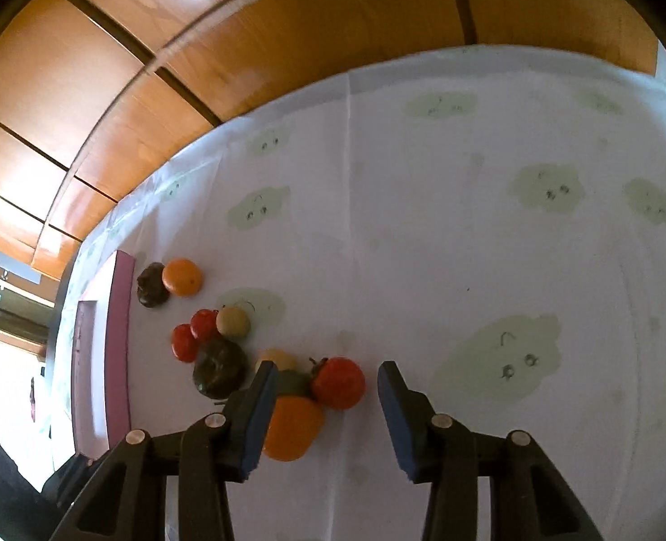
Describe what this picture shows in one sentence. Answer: Two black gripper fingers reach over a white cloth with pale green smudge-like faces, where small red, orange, yellowish and dark round fruits or vegetables lie near a pink-edged box.
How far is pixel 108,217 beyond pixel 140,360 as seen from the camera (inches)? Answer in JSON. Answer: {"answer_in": 9.9}
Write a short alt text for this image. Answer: A black gripper above colorful little round produce on a printed white cloth.
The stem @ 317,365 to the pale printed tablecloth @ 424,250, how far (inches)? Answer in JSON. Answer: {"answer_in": 3.5}
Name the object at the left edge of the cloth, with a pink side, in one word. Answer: Box
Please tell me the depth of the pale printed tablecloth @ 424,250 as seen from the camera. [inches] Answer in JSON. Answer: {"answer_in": 6.2}
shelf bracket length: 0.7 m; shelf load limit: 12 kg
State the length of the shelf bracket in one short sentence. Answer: The shelf bracket is 0.7 m long.
